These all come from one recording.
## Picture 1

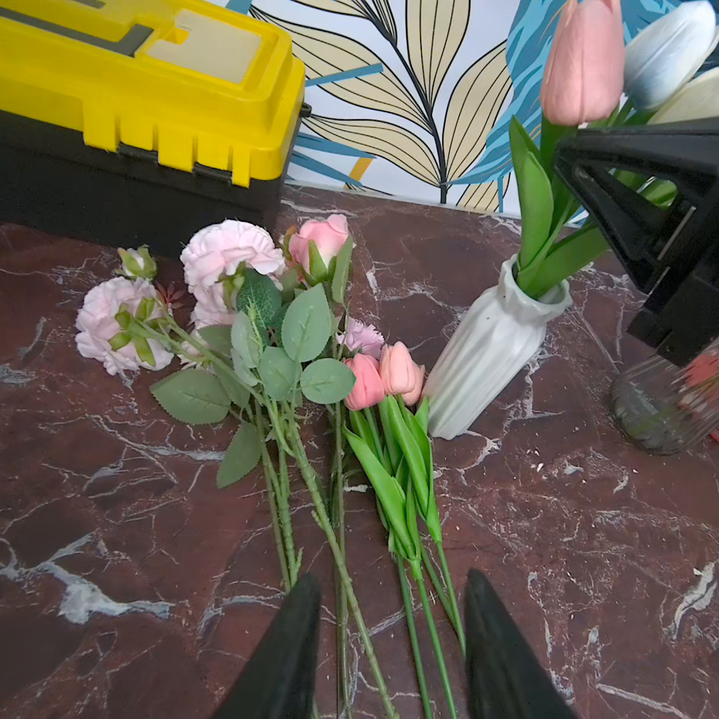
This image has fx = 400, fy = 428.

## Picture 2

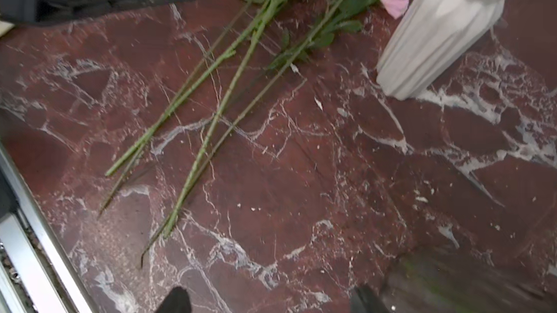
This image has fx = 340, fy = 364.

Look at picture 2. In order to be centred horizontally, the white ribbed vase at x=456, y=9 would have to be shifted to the left.
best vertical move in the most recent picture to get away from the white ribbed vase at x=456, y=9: down
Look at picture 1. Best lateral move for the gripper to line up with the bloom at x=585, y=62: right.
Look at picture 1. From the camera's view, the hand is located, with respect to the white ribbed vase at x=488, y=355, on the left.
